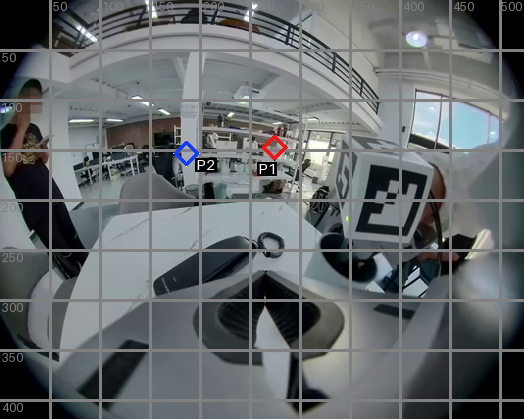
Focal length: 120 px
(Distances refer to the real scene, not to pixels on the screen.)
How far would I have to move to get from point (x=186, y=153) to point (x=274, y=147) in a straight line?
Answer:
1.49 m
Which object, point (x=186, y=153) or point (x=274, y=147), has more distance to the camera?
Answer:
point (x=274, y=147)
